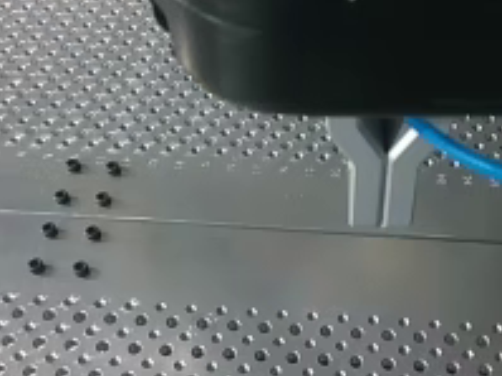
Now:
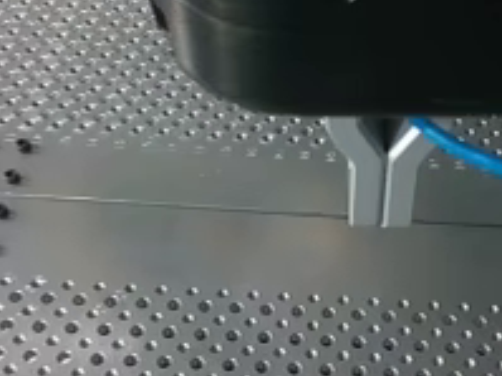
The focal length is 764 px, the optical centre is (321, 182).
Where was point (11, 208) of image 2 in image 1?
[103, 230]
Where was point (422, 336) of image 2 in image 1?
out of view
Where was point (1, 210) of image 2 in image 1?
[94, 233]
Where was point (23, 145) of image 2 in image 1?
[113, 167]
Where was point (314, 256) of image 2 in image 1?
[402, 278]
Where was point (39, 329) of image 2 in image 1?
[134, 351]
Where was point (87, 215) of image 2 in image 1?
[176, 237]
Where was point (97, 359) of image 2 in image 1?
out of view
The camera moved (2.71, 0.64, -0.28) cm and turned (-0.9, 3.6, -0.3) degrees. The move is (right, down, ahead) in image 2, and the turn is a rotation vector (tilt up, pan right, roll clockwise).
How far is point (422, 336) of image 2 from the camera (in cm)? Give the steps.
Same point in image 1: out of view, so can't triangulate
Depth ≈ 49.1 cm
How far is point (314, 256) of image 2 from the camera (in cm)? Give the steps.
Same point in image 1: (402, 278)
Lens distortion: small
With the camera's turn undone = (402, 278) rotated by (0.9, -3.6, 0.3) degrees = (353, 266)
Disparity in x = 353 - 314 = 39 px
Pixels from centre = 353 - 321 = 32 px
Depth = (focal length * move right - pixels from centre * move ahead) / disparity = (764 * 2.71 - 32 * (-0.28)) / 39 = (2070.44 - (-8.96)) / 39 = 2079.4 / 39 = 53.3 cm
